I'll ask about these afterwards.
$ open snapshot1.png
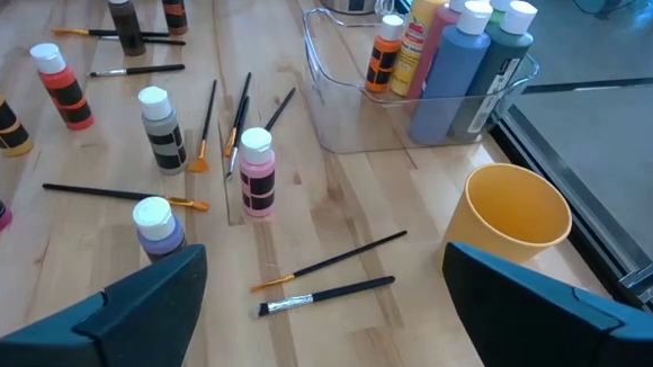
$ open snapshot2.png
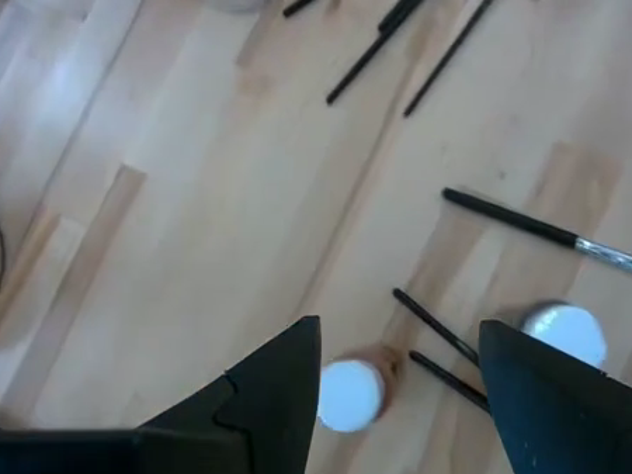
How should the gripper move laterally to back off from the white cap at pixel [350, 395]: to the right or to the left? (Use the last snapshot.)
Right.
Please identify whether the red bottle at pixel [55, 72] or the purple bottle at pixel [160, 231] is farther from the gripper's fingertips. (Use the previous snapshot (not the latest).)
The red bottle.
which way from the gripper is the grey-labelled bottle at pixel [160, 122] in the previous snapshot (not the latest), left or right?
Left.
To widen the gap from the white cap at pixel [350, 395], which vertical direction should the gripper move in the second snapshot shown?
Up.
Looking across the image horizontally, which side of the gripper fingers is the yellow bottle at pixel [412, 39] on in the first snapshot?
Right.
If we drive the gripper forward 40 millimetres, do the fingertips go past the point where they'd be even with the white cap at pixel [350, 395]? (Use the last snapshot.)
No.
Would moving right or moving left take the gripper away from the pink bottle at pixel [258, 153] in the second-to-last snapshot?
Right.
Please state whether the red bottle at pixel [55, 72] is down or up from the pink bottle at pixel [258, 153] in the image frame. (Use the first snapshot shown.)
Up.
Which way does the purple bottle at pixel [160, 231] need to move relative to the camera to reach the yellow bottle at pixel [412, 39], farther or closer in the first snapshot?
Farther.
